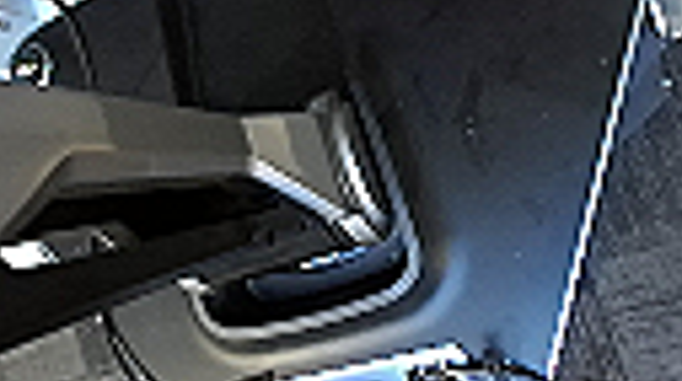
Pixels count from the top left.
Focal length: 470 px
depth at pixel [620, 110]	13.6 in
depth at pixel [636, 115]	15.8 in
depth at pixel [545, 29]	14.3 in
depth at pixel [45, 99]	5.7 in
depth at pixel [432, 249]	14.9 in
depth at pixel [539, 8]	14.3 in
